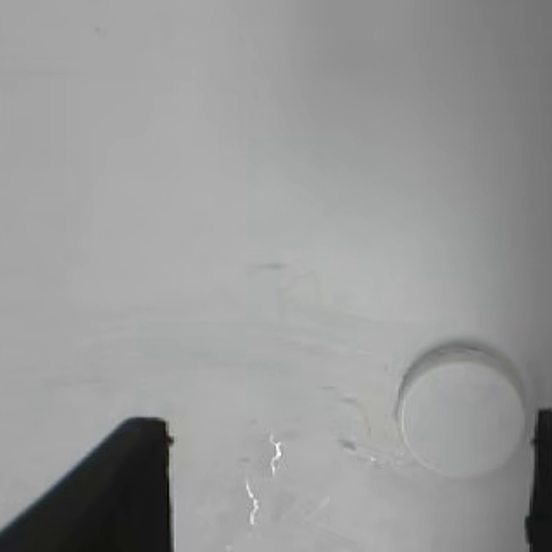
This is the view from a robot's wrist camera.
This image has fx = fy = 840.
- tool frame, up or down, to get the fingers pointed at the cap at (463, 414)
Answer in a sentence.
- The gripper should go down.
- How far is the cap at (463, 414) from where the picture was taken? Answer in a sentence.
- The cap at (463, 414) sits about 25.8 centimetres away.
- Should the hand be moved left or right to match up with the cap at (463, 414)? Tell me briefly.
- Easy: right.
